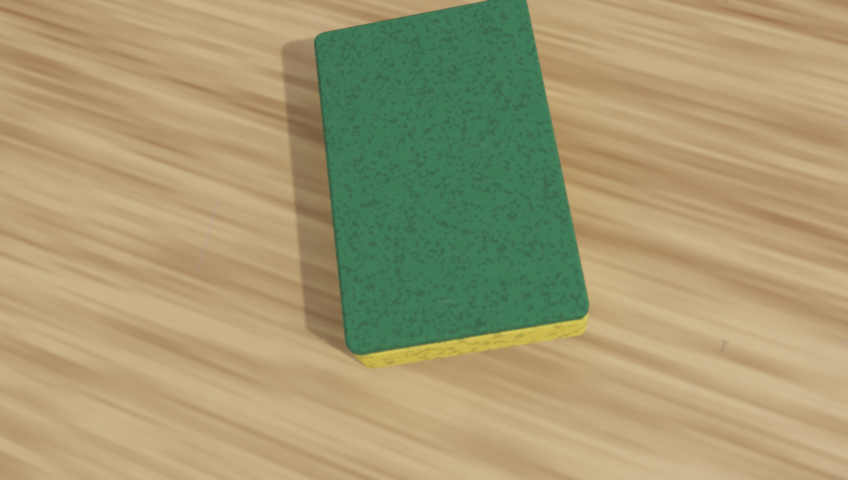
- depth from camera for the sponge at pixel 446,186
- The sponge at pixel 446,186 sits about 0.247 metres away.
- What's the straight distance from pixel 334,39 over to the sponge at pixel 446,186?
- It's about 0.060 metres.
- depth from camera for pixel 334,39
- About 0.268 metres from the camera.
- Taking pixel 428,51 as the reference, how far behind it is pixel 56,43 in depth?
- by 0.050 metres
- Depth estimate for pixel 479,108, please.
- 0.254 metres or so.
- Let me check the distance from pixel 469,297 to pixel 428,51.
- Close to 0.076 metres.
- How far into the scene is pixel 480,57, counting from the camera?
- 0.259 metres, roughly.
